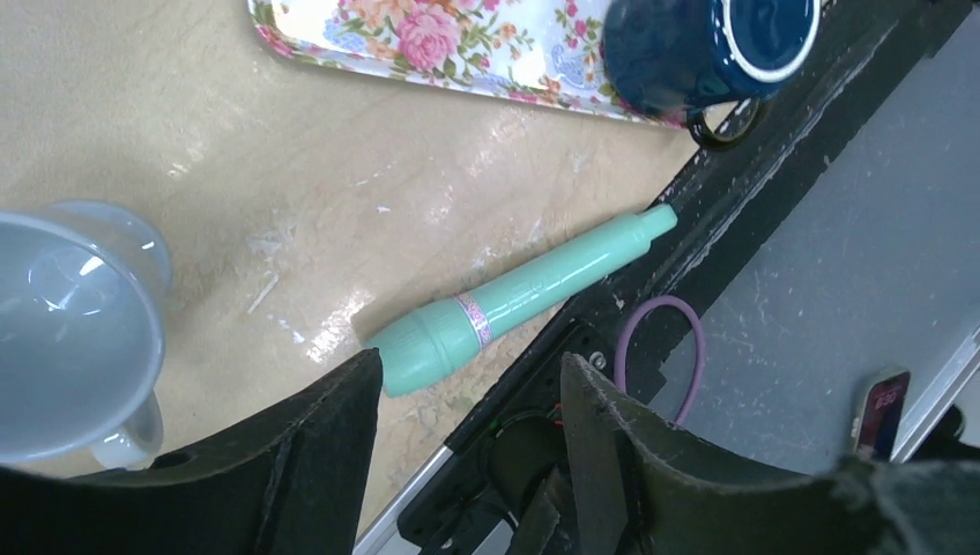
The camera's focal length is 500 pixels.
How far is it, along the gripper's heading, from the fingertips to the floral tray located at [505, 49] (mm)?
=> About 214 millimetres, forward only.
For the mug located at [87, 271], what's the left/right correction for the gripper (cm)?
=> My estimate is 17.7 centimetres left.
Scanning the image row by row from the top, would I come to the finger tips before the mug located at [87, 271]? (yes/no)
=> No.
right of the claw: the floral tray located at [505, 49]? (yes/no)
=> Yes.
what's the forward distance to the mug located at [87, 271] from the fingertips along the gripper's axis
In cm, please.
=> It's 7.1 centimetres.
